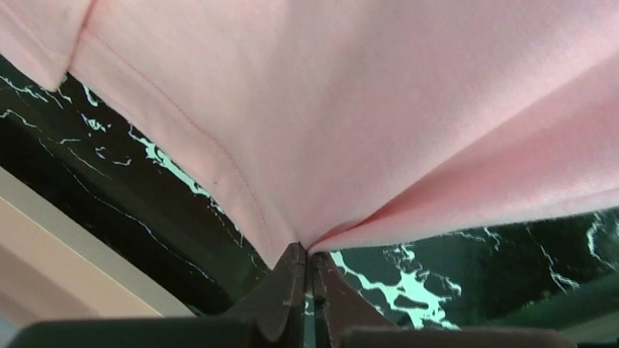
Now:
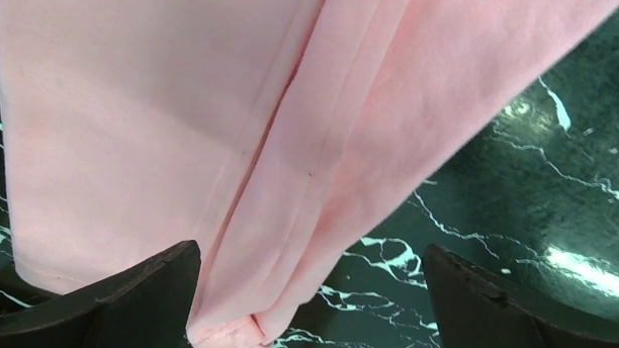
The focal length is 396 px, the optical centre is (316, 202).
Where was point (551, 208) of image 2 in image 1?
out of view
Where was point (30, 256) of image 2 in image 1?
out of view
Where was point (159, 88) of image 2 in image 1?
out of view
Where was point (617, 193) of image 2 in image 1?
out of view
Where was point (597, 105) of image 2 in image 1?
out of view
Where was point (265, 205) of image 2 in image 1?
out of view
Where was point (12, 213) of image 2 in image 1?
out of view
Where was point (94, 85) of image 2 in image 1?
out of view
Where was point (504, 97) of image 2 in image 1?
out of view
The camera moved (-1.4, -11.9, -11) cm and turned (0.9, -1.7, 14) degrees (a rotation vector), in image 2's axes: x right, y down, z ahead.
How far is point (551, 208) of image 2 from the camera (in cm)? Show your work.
In image 1: out of view, so can't triangulate
Estimated depth ≈ 17.7 cm
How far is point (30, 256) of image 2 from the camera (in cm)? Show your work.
In image 1: out of view, so can't triangulate
Estimated depth ≈ 26.5 cm
